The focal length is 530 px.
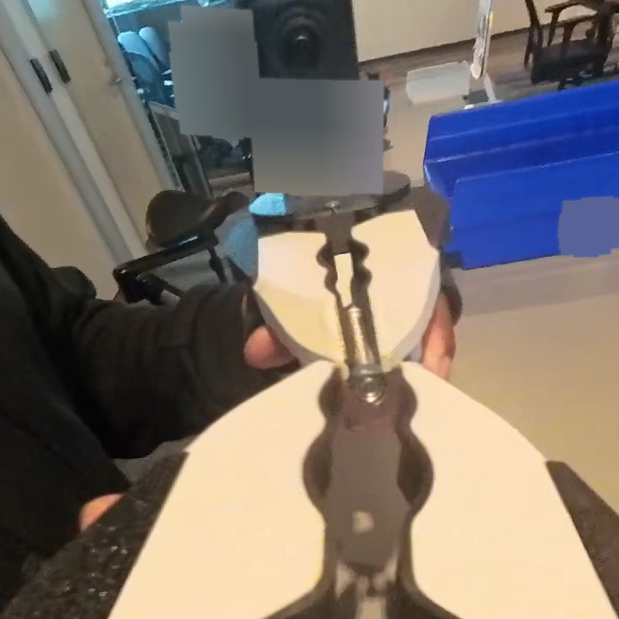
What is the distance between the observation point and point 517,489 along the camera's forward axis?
7.9 centimetres

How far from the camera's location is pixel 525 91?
409.1 cm

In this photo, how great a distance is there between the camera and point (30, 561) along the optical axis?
0.265 meters

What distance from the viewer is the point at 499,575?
64 millimetres

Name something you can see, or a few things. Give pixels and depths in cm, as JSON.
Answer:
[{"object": "small silver hex nut", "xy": [371, 390], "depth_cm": 13.3}]
